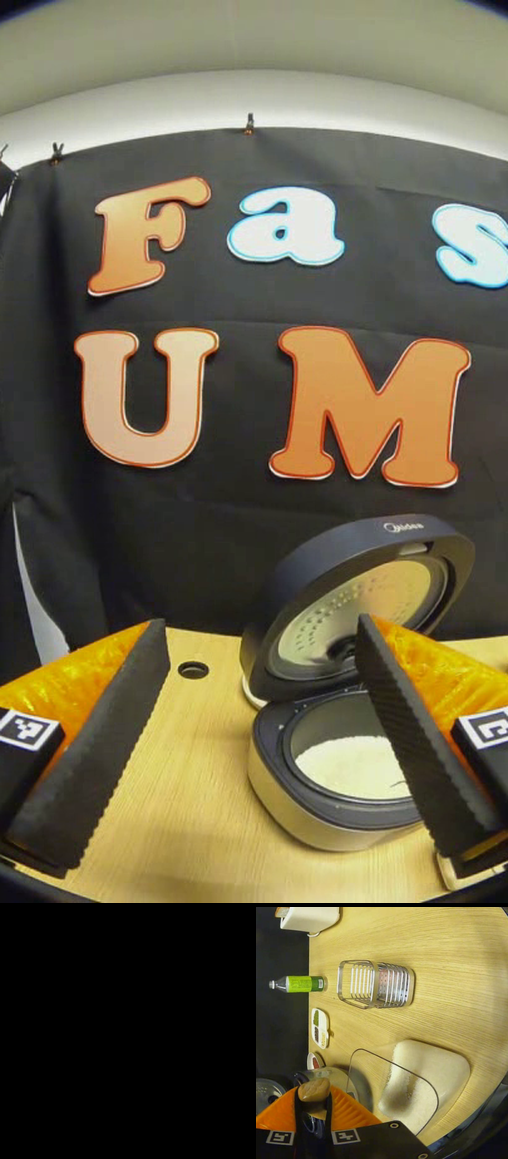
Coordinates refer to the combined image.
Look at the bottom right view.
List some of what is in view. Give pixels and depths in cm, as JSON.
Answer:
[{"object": "smooth wooden spoon", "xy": [314, 1090], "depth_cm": 10.7}]

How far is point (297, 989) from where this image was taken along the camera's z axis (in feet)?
1.376

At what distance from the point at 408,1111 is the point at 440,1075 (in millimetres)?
101

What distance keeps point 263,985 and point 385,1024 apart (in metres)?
0.578

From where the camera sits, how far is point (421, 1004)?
0.248 metres

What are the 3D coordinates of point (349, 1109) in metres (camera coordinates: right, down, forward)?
(-0.016, 0.061, 0.100)

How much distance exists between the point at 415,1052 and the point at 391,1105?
12.9cm

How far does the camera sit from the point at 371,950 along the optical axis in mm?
300

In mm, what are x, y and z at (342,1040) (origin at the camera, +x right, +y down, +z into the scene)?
(-119, 25, 474)

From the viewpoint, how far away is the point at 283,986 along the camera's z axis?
1.281 feet

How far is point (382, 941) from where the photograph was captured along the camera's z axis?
27.2 centimetres

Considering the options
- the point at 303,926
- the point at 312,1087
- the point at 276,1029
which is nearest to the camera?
the point at 312,1087

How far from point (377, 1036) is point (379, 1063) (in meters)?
0.064

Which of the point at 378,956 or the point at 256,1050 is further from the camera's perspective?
the point at 256,1050

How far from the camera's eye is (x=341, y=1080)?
0.355 metres

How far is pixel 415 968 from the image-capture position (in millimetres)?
239

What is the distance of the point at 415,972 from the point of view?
0.240 metres

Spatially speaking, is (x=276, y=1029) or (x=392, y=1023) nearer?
(x=392, y=1023)
